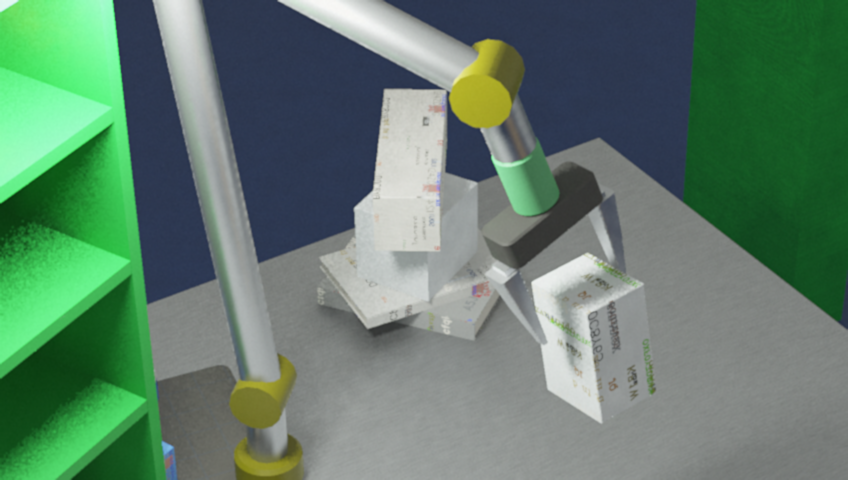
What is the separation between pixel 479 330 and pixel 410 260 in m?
0.11

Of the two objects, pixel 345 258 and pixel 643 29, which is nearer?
pixel 345 258

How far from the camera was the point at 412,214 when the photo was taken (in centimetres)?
219.7

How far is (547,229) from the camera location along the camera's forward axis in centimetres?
183.6

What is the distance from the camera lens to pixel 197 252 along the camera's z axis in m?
3.64

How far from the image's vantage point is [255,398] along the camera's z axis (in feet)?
6.70

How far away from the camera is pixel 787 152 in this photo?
3.24m

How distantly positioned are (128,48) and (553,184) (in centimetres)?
248.5

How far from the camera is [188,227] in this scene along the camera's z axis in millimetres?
3696

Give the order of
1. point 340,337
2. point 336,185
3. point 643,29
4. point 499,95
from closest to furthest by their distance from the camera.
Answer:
point 499,95, point 340,337, point 336,185, point 643,29

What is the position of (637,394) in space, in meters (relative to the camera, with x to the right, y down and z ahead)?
(0.195, 0.141, 1.946)

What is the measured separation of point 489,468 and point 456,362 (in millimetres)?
172

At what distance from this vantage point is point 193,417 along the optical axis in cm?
221.3

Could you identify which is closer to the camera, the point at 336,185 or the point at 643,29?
the point at 336,185

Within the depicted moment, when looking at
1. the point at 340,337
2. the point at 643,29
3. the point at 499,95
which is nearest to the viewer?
the point at 499,95

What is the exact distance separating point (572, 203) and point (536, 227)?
41 millimetres

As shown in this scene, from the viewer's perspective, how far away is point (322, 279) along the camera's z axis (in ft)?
7.76

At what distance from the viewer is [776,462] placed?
2146mm

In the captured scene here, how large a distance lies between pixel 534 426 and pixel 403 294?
22.6 cm

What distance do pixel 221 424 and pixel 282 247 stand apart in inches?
57.19

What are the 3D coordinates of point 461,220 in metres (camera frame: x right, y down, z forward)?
(0.041, -0.021, 2.318)

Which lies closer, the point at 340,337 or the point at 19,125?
the point at 19,125

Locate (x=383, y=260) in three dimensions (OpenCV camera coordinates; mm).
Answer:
(-44, 22, 2310)
